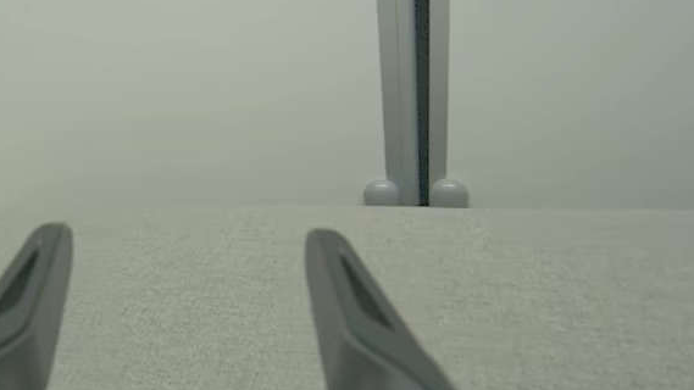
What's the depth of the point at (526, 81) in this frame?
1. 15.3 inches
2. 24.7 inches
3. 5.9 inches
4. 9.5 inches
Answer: 2
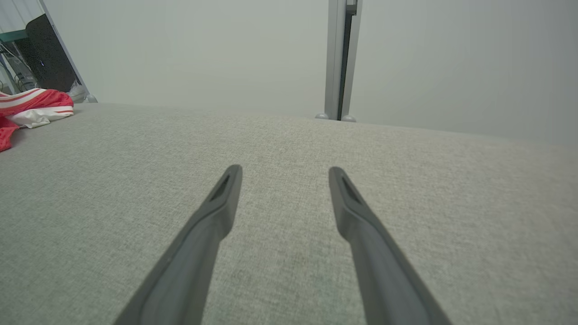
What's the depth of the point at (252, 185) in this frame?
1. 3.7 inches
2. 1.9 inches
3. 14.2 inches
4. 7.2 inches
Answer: 4
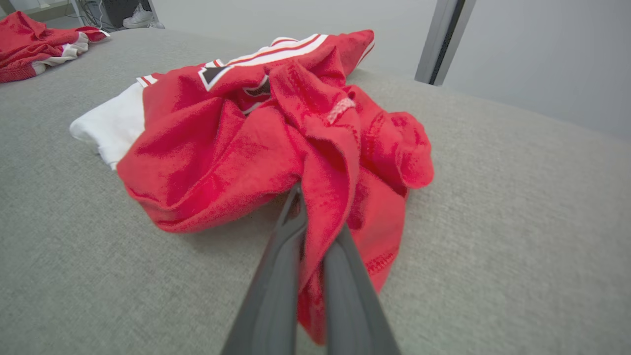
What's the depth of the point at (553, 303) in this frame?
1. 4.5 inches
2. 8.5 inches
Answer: 1
